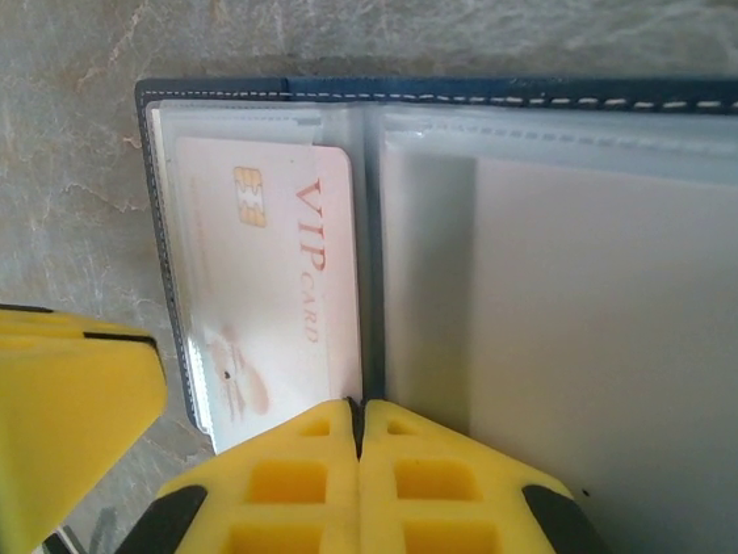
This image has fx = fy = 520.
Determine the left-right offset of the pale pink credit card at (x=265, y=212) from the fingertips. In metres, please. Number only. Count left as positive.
0.019
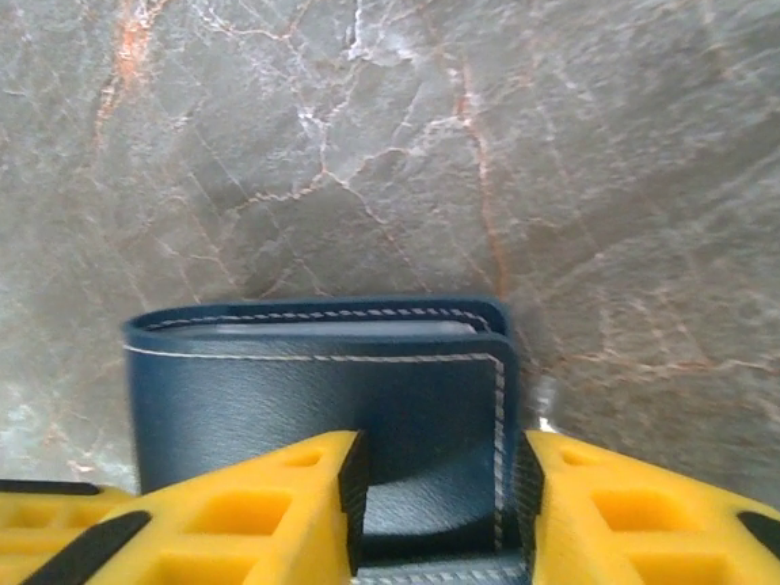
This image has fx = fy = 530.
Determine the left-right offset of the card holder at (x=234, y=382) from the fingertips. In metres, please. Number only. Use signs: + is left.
0.038
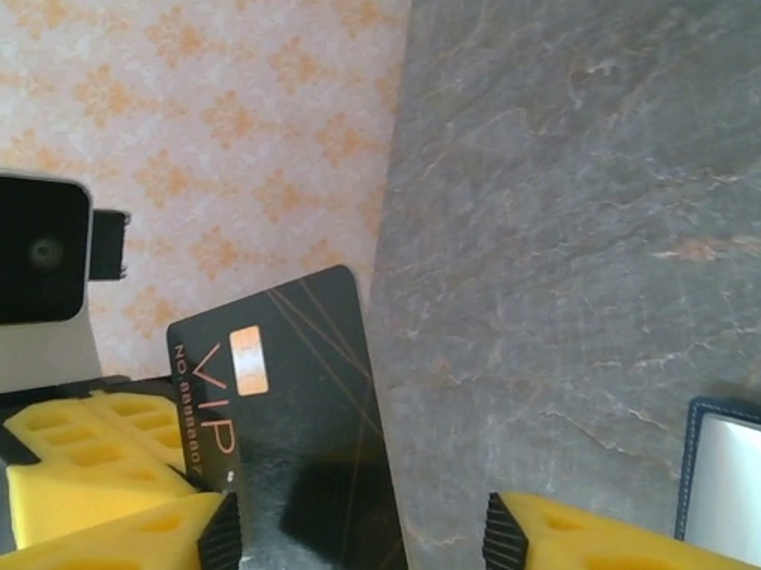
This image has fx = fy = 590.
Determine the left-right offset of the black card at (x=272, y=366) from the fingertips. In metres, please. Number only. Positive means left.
0.016
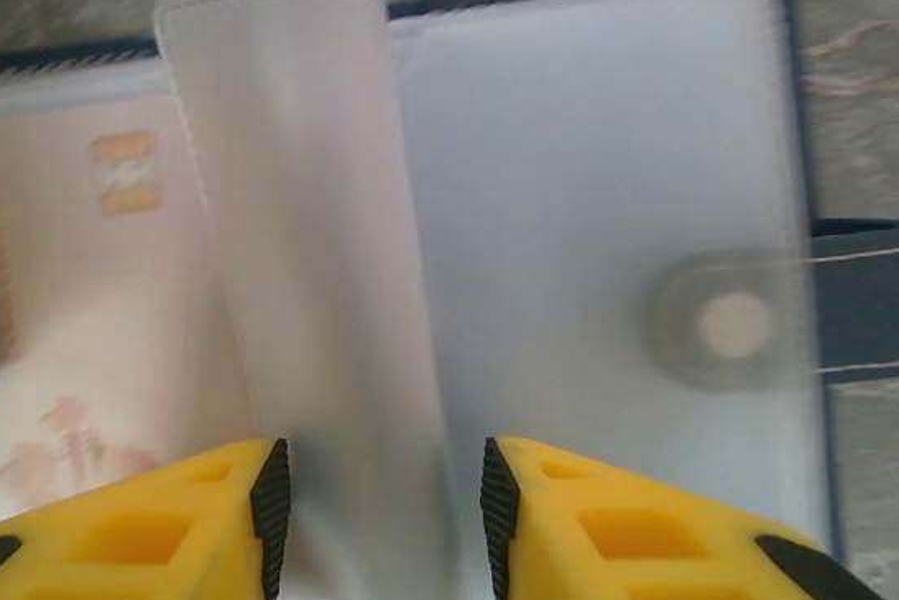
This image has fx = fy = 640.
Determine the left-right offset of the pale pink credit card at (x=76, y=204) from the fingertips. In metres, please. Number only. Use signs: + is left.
0.047
